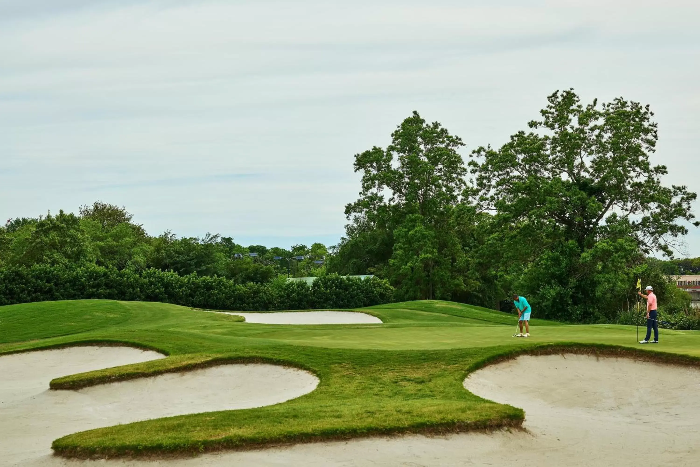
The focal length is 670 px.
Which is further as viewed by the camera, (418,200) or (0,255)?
(0,255)

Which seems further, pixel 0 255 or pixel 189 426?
pixel 0 255

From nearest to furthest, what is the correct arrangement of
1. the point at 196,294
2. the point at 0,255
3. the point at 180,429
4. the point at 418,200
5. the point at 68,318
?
1. the point at 180,429
2. the point at 68,318
3. the point at 196,294
4. the point at 418,200
5. the point at 0,255

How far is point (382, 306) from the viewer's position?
121ft

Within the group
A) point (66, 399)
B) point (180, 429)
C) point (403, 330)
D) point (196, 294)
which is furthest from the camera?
point (196, 294)

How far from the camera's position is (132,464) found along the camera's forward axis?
31.0ft

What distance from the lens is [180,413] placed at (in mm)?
13539

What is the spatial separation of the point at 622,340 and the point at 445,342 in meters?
4.81

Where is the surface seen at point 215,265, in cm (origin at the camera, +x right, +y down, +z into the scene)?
(-997, 239, 4934)

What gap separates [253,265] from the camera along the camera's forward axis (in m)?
51.2

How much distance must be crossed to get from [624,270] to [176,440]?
3801 cm

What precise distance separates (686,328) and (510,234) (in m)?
12.8

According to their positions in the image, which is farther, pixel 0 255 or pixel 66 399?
pixel 0 255

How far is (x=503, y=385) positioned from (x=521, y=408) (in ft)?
10.1

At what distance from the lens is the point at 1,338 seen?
2486cm

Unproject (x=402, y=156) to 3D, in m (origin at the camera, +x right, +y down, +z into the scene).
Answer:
(4.30, -6.34, 55.00)

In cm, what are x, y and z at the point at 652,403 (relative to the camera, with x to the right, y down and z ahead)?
(624, 351, 1376)

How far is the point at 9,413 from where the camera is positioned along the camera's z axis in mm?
13727

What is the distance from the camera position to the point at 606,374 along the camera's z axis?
607 inches

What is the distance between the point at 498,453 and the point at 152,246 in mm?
68309

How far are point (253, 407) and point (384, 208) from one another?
42.4m

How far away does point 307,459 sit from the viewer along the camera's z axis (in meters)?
9.45

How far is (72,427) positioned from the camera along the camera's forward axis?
12.6 metres
